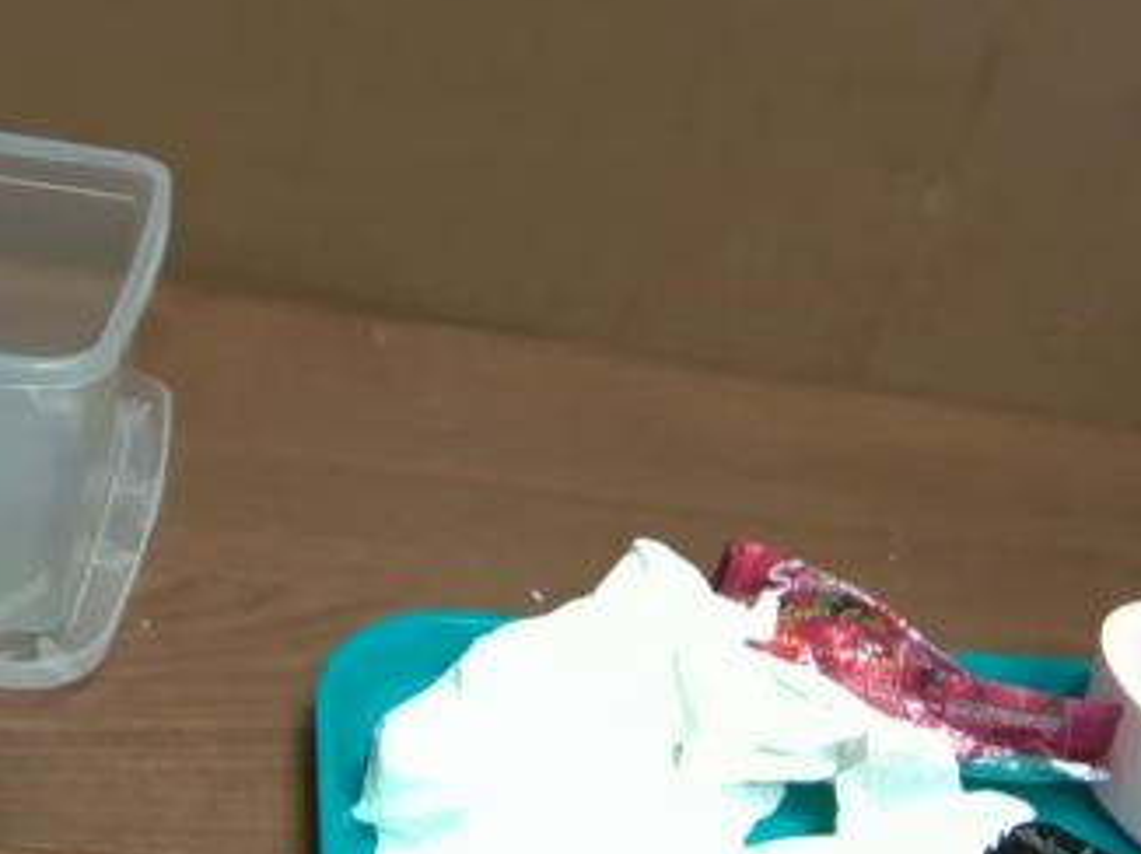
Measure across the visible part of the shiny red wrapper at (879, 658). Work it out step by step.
Physical size ~ 13.2 cm
Edge pixels: (716, 583), (1097, 758)
Size in pixels = sqrt((1097 - 716)**2 + (758 - 583)**2) = 419 px
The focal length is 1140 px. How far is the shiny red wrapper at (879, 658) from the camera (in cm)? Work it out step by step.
Depth = focal length * physical size / size in pixels = 1140 * 13.2 / 419 = 35.9 cm
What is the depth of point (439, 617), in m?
0.367
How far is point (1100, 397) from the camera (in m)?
0.691
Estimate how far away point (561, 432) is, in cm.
54.0
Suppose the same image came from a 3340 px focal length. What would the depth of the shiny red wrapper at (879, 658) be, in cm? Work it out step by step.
Depth = focal length * physical size / size in pixels = 3340 * 13.2 / 419 = 105.2 cm
